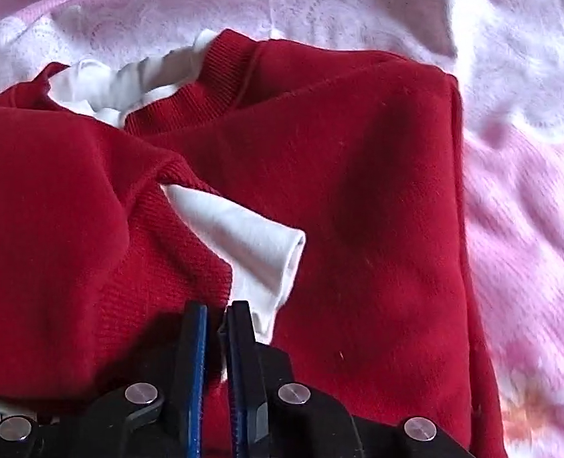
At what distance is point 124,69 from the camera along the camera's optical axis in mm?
221

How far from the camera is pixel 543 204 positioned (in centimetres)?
17.1

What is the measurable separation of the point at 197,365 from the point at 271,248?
0.052 metres

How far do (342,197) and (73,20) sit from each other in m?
0.226

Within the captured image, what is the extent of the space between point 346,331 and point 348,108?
0.287 ft

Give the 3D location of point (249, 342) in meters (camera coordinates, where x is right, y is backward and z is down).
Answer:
(-0.007, -0.097, 0.028)

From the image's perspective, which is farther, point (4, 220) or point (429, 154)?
point (429, 154)

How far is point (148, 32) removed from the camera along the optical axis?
0.234 meters

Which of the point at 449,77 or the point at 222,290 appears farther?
the point at 449,77

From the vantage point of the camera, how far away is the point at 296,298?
140 mm

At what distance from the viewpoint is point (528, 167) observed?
17.9 cm

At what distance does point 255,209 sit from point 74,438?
0.104 meters

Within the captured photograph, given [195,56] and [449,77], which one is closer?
[449,77]

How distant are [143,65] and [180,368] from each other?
190 mm

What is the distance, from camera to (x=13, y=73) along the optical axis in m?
0.229

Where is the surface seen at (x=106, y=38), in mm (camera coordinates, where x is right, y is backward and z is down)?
(-115, -236, -128)

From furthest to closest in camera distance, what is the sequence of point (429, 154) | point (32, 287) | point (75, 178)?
1. point (429, 154)
2. point (75, 178)
3. point (32, 287)

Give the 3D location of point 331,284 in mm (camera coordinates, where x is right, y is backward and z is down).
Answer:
(17, -141, 19)

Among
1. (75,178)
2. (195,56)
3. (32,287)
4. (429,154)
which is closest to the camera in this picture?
(32,287)

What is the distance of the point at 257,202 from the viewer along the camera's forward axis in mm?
154

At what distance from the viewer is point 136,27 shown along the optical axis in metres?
0.233

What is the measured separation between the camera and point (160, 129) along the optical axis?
7.27 inches
